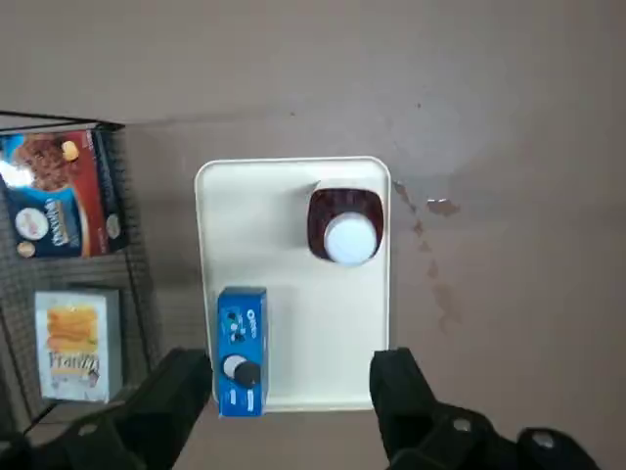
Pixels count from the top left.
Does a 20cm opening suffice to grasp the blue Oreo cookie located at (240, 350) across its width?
Yes.

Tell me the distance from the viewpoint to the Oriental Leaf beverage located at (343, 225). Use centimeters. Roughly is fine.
Roughly 29cm.

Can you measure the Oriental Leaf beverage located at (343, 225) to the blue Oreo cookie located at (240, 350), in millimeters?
Roughly 303mm.

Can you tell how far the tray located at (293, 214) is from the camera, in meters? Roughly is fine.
Roughly 0.54m.

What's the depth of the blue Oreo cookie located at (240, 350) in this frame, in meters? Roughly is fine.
Roughly 0.51m.

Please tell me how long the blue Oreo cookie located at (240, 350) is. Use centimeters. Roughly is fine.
Roughly 18cm.

